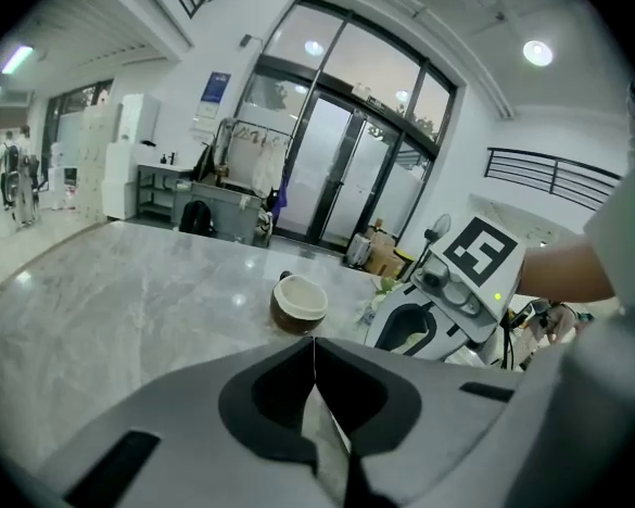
Between the spot at (398,194) and the spot at (223,134), the one lying at greater depth is the spot at (398,194).
The photo places the spot at (288,195) at a depth of 2.55 metres.
Of the spot at (300,142) and the spot at (415,257), the one in front from the camera's view is the spot at (300,142).
